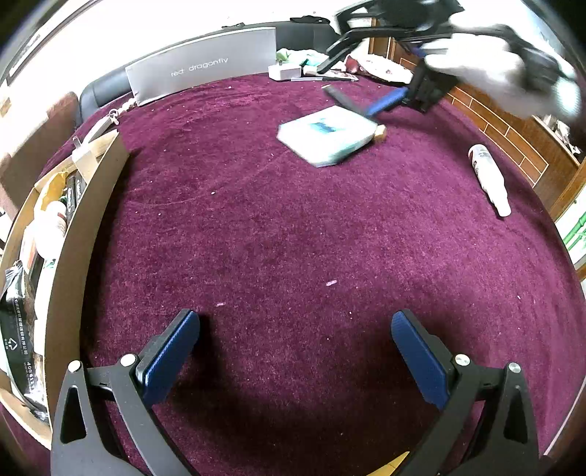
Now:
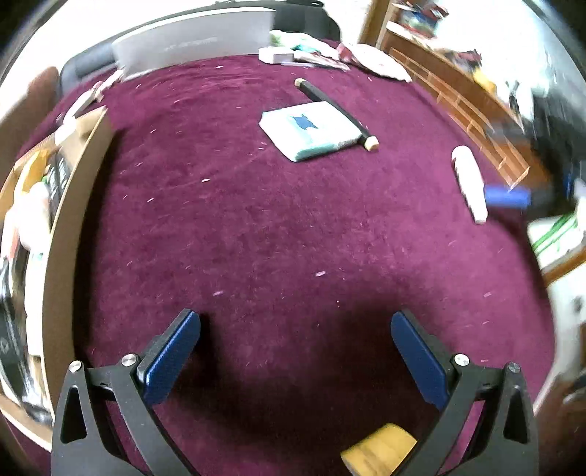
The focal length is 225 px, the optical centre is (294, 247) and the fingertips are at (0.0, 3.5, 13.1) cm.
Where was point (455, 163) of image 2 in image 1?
[472, 161]
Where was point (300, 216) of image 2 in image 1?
[310, 223]
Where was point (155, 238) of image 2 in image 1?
[162, 249]
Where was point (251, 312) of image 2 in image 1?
[254, 324]
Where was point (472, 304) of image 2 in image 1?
[502, 308]
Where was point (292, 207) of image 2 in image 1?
[302, 214]
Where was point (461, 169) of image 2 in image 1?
[480, 167]
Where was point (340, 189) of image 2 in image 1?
[352, 194]
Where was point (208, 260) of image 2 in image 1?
[213, 270]
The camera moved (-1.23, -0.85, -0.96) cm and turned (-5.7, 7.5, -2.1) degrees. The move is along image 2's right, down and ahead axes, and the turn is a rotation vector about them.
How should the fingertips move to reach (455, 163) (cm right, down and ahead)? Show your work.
Same point in image 1: (472, 161)
Lens distortion: too large to triangulate
Estimated depth ≈ 20.9 cm
Right of the camera ≈ 19.7 cm
Down from the camera ≈ -10.3 cm
Offset = (right, down, depth) − fingertips = (19.7, -10.3, 20.9) − (0.0, 3.5, 13.1) = (19.7, -13.8, 7.8) cm
Would the fingertips close on that exact spot? no
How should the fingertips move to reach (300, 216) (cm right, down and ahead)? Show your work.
Same point in image 1: (310, 223)
Lens distortion: small
With the camera's turn undone = (310, 223) rotated by (5.7, -7.5, 2.1) degrees = (282, 200)
Parallax in x = 282 − 300 = -18 px
Pixels from centre = 282 − 294 = -12 px
Depth = (focal length × move right − pixels from centre × move ahead) ÷ parallax = (225 × (-1.23) − (-12) × (-0.96)) ÷ (-18) = (-276.75 − 11.52) ÷ (-18) = -288.27 ÷ (-18) = 16.0 cm
Right of the camera = (x − centre x) × depth ÷ focal length = (300 − 294) × 16.0 ÷ 225 = 0.4 cm
Down from the camera = (y − centre y) × depth ÷ focal length = (216 − 247) × 16.0 ÷ 225 = -2.2 cm
Offset = (right, down, depth) − fingertips = (0.4, -2.2, 16.0) − (0.0, 3.5, 13.1) = (0.4, -5.7, 2.9) cm
Would the fingertips close on that exact spot? no
